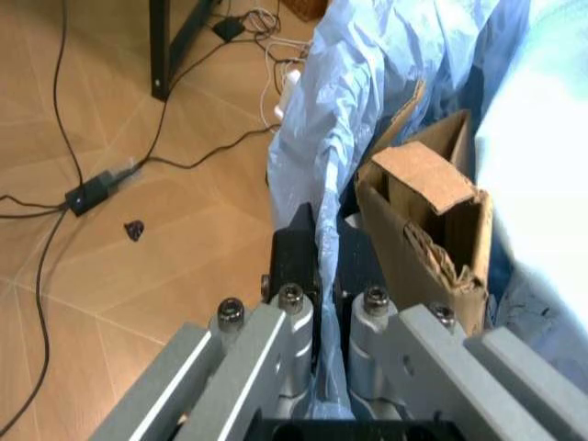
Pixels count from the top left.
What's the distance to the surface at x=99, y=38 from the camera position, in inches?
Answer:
That's 45.1 in.
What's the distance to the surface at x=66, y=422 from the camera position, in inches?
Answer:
That's 24.2 in.
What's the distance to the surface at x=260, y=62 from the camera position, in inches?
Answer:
That's 56.1 in.
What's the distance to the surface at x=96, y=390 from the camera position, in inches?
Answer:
That's 25.8 in.
